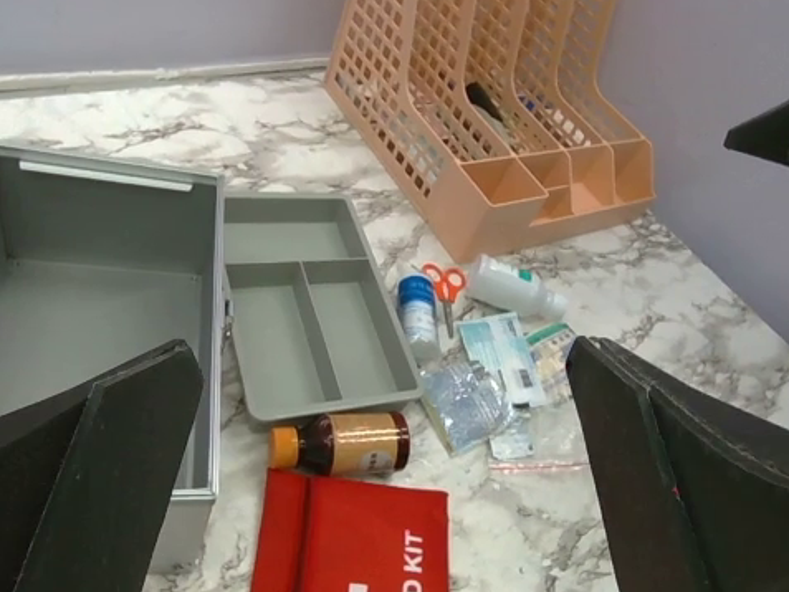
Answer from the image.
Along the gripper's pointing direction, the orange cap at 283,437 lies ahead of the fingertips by 12.1 cm.
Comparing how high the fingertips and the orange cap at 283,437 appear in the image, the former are higher.
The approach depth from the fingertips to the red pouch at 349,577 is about 3.5 cm.
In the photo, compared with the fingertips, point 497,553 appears lower.
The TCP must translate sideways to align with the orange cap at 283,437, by 8.5 cm to the left.
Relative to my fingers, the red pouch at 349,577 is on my left.
